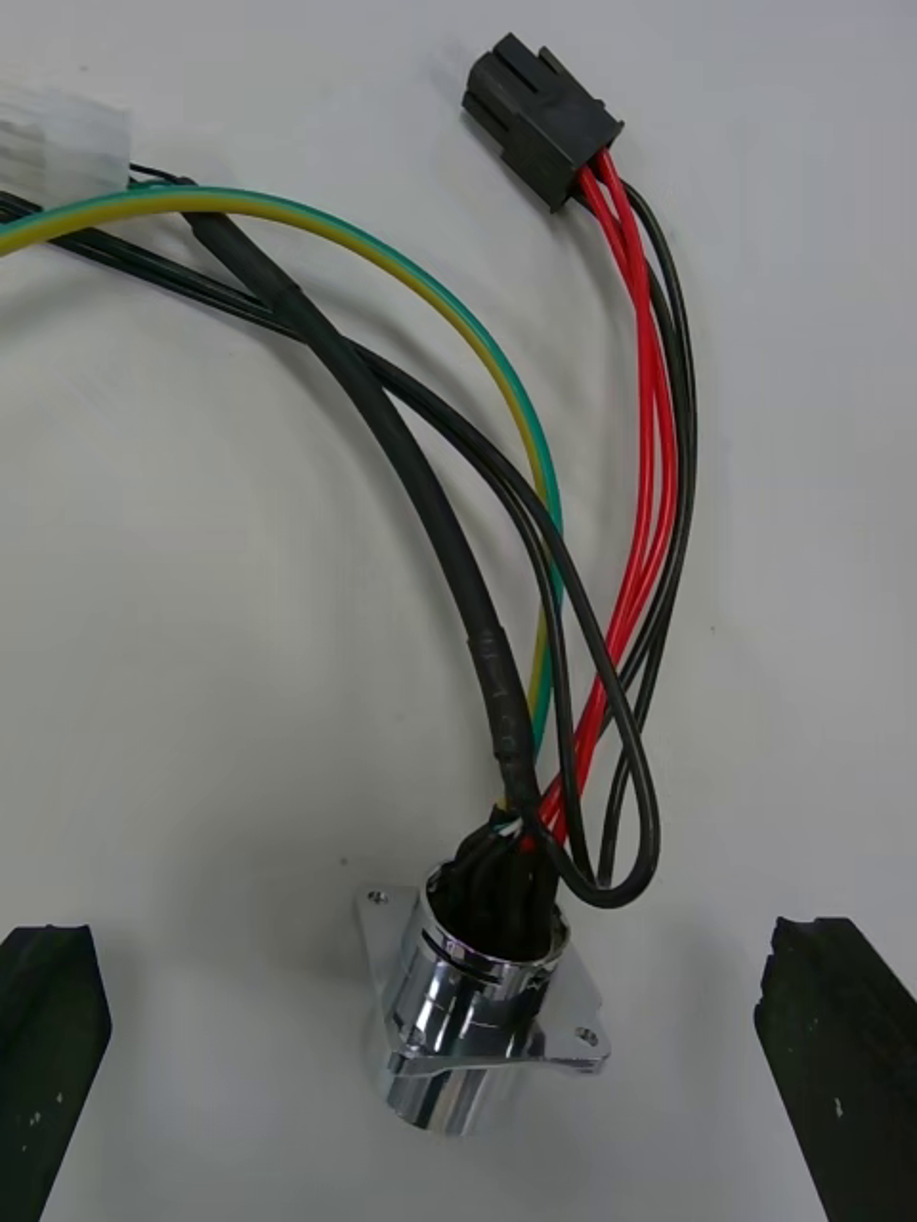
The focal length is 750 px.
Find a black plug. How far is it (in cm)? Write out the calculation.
Location: (541, 121)
Opposite edges: (482, 58), (585, 165)
Apparent span = √((585 - 482)² + (165 - 58)²) = 149 px
True span ≈ 2.5 cm
Distance from the camera = focal length · true span / apparent span = 750 · 2.5 / 149 = 12.6 cm
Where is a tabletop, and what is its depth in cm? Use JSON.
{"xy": [230, 762], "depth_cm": 11.8}
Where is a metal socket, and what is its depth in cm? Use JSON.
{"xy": [478, 1012], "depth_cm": 9.9}
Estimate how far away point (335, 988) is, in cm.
12.0
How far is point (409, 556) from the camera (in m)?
0.126
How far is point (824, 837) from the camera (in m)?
0.137
